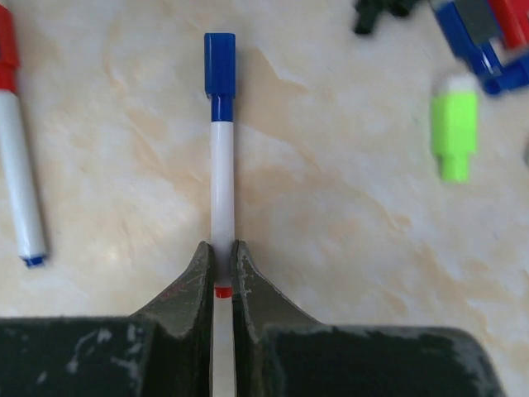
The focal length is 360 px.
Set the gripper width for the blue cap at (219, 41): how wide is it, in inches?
0.4 in.
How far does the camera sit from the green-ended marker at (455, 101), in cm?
13.7 cm.
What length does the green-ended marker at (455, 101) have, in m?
0.042 m.
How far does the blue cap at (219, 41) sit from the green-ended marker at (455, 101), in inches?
3.7 in.
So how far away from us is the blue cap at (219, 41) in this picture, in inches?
5.2 in.
